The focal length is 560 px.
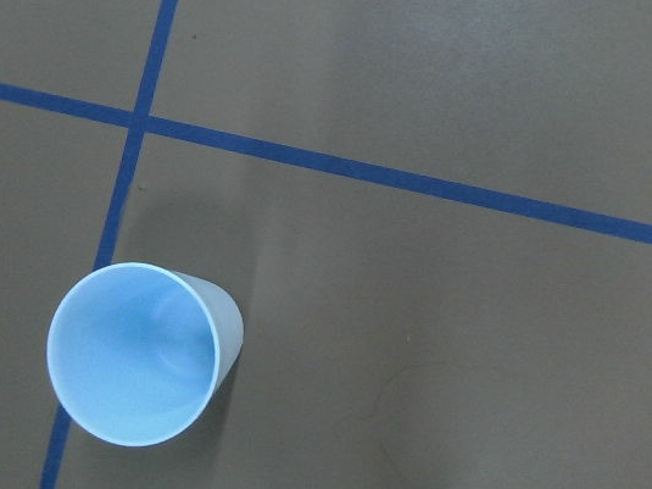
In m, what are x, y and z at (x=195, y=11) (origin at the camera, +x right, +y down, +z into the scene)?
(-0.078, -0.139, 0.330)

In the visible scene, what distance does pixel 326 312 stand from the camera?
318mm

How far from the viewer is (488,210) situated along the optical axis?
310mm

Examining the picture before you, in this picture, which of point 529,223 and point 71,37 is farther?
point 71,37

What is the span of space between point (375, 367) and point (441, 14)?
0.664 feet

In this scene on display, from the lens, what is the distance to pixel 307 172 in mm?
321

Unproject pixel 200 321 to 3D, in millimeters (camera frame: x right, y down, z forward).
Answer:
(-72, 44, 323)

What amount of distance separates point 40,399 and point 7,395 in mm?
21

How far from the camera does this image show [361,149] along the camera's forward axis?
318 millimetres

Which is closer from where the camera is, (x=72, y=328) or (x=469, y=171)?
(x=72, y=328)

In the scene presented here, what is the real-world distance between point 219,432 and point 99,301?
10.7 cm

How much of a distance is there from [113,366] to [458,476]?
0.630 ft

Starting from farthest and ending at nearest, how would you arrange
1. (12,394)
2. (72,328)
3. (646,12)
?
1. (12,394)
2. (646,12)
3. (72,328)

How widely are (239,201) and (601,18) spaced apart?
22.6 cm

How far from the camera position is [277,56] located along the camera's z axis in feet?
1.062

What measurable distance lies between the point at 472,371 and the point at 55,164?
27.1cm

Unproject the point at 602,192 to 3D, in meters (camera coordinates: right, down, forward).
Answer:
(0.150, -0.028, 0.305)

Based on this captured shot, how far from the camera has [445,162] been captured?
0.313 meters

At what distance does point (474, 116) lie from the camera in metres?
0.312

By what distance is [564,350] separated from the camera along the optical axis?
1.000 feet

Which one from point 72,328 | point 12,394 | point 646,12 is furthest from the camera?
point 12,394

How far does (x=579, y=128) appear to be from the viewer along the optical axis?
30.6 centimetres

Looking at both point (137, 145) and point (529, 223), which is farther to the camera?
point (137, 145)
